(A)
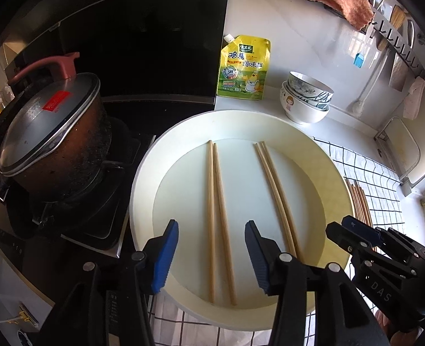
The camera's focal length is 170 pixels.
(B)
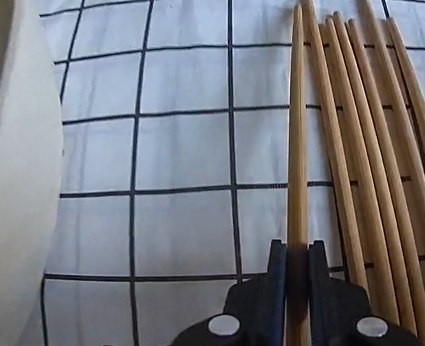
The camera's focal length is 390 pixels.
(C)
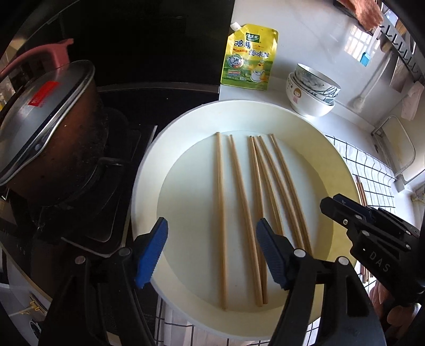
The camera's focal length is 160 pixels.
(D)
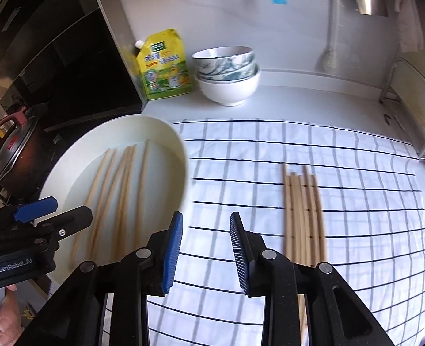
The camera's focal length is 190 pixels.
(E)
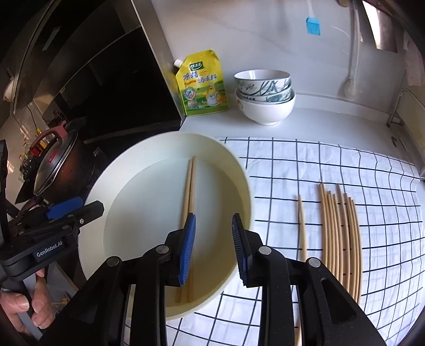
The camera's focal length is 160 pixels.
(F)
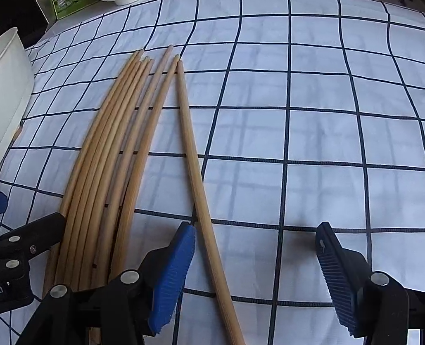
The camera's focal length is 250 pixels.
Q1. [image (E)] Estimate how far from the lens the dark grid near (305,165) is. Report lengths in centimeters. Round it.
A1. About 26 cm.

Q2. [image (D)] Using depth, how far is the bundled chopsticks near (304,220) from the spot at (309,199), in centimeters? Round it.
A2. Estimated: 3 cm.

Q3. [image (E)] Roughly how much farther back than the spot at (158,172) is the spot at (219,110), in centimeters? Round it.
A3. The gap is 11 cm.

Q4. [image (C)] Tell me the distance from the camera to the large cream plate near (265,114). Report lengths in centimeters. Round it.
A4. 23 cm.

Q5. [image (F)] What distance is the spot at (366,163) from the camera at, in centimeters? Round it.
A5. That's 13 cm.

